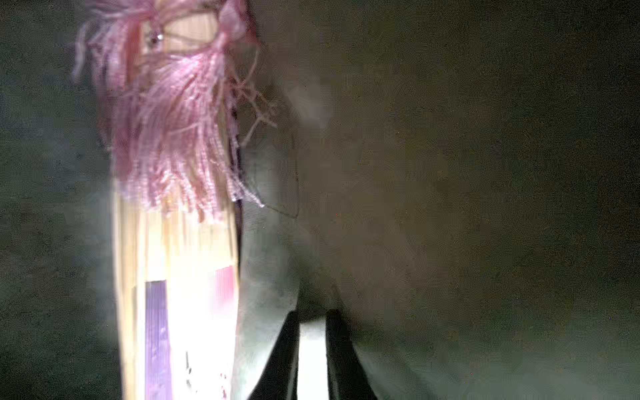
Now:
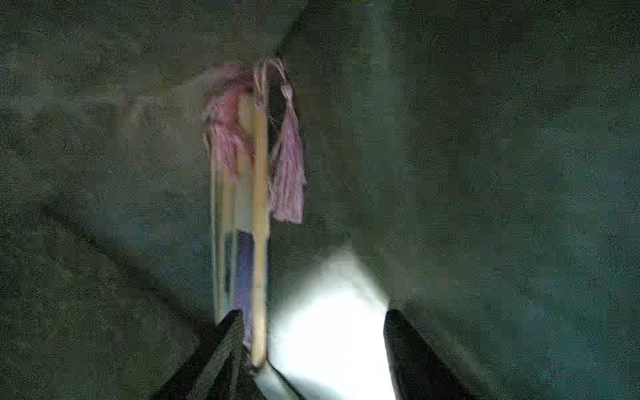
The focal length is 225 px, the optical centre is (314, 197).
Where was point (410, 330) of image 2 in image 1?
on the gripper
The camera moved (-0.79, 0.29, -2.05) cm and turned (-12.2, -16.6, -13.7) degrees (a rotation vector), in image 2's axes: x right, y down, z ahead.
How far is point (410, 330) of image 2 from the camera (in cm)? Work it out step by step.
Same point in image 1: it moves with the camera, so can't triangulate
Depth by eye ≈ 8.0 cm
